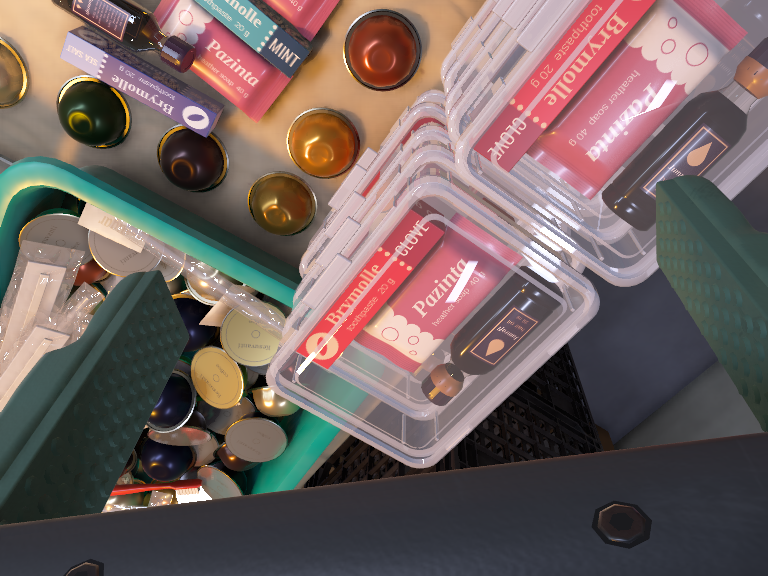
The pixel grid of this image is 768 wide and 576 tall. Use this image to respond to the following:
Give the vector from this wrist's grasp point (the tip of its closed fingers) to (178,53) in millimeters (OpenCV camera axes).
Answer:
(-143, -153, 298)

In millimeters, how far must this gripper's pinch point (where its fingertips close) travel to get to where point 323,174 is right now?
370

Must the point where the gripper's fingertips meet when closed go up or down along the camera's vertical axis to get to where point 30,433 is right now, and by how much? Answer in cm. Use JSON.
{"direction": "down", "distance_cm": 2.9}

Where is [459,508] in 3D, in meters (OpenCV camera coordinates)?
(0.007, 0.020, 0.062)

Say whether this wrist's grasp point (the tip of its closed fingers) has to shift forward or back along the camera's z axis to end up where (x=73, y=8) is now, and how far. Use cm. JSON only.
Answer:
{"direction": "forward", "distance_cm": 29.9}

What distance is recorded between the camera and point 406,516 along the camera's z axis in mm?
62

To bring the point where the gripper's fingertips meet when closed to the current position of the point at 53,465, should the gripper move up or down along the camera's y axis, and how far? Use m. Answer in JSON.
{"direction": "down", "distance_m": 0.034}

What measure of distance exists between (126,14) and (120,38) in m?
0.017

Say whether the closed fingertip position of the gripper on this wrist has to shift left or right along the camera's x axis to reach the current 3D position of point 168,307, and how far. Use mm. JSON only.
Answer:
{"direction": "left", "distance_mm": 54}

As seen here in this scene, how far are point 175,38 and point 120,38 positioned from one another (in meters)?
0.038

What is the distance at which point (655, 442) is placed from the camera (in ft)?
5.063

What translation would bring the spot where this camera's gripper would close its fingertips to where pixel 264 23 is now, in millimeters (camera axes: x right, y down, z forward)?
(-86, -175, 302)

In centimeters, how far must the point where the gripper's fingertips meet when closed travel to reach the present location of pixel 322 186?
39.7

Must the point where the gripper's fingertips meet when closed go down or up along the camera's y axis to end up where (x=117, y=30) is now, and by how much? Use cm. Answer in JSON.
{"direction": "up", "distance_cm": 16.9}

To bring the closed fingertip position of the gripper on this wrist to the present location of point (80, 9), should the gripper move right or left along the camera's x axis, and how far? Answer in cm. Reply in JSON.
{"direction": "left", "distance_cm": 20.9}

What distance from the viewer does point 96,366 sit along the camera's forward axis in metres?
0.124

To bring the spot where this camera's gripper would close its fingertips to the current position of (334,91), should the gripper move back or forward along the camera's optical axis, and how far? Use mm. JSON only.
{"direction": "forward", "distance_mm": 346}

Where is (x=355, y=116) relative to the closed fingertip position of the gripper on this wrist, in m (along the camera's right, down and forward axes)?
(-0.026, -0.125, 0.355)

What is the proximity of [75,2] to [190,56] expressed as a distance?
8.2cm

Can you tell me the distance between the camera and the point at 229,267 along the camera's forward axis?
487 mm
